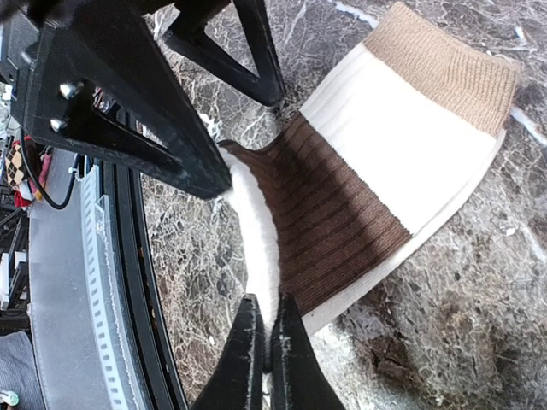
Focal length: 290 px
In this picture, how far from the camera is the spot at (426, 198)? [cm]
9.8 centimetres.
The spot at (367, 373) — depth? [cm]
10.3 centimetres.
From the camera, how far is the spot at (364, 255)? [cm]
10.6 centimetres.
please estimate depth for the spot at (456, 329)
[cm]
8.7 centimetres.
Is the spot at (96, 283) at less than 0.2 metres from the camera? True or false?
False.
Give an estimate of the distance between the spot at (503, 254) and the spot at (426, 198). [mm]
38 millimetres.
